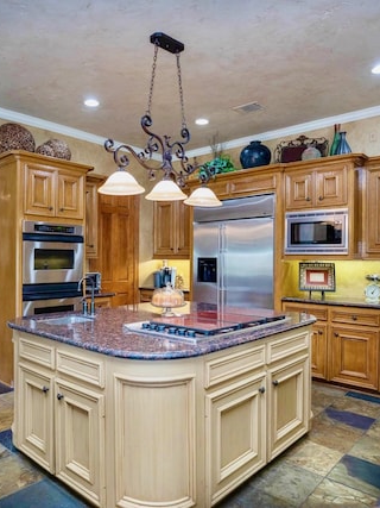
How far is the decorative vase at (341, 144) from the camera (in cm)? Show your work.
Edges: (341, 131), (341, 154)
Actual span ≈ 25.2 cm
Apparent span = 154 - 131 = 23 px
Focal length ≈ 400 px
Depth = focal length × actual span / apparent span = 400 × 25.2 / 23 = 438.3 cm
